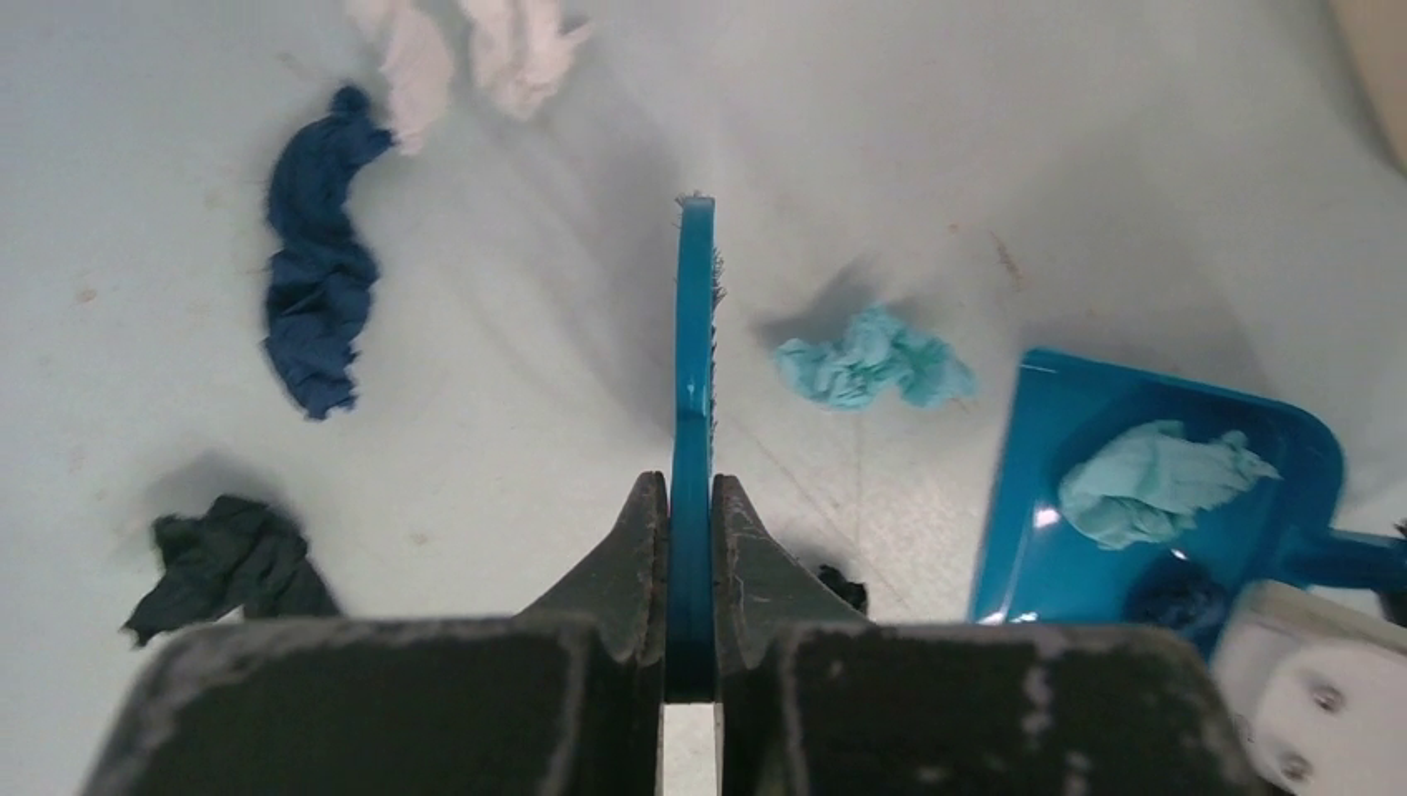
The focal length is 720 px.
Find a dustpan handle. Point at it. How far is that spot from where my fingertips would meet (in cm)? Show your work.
Where the fingertips would meet: at (699, 485), depth ≈ 14.9 cm
Dustpan handle: at (1341, 559), depth ≈ 26.9 cm
Ahead = object depth − fingertip depth = 26.9 − 14.9 = 12.0 cm
Right of the fingertips ≈ 24.3 cm
Down from the fingertips ≈ 4.3 cm
Straight-line distance = √(ahead² + right² + down²) = √(12.0² + 24.3² + 4.3²) = 27.4 cm
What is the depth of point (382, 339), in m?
0.246
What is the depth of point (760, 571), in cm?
9.0
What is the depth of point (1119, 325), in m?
0.268
